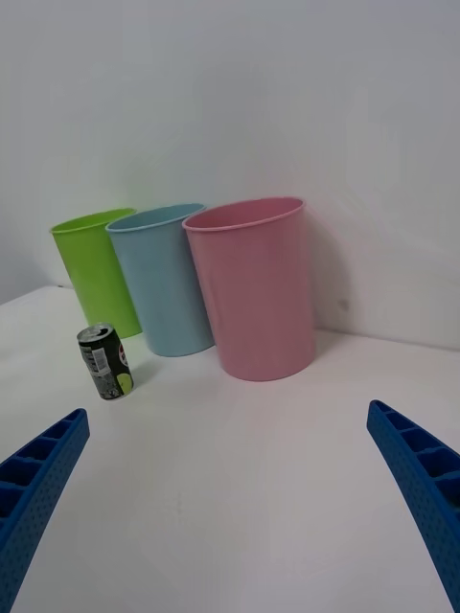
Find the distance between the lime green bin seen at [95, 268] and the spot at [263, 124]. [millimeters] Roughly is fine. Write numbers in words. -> Three hundred sixty-nine millimetres.
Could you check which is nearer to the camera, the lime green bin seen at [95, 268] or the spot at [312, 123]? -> The spot at [312, 123].
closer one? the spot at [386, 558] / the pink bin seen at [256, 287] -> The spot at [386, 558].
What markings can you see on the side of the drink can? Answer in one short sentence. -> It has a pale barcode-like label panel and a lime-green patch near the bottom.
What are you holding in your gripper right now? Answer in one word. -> Nothing
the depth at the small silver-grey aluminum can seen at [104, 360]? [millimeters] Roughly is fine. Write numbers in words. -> Five hundred twenty-three millimetres.
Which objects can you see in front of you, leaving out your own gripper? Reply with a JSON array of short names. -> ["green bin", "light blue bin", "pink bin", "black drink can"]
